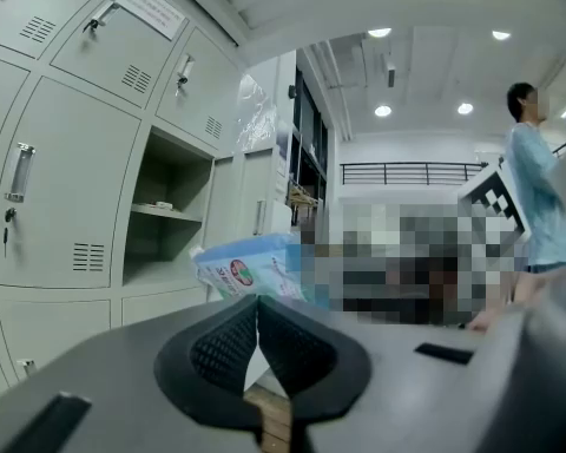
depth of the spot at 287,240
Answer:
Looking through the camera, the spot at 287,240 is about 0.166 metres away.
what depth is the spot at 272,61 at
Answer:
The camera is separated from the spot at 272,61 by 1.745 metres.
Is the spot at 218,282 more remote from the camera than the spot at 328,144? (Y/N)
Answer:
N.
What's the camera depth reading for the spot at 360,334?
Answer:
The depth at the spot at 360,334 is 0.067 metres.
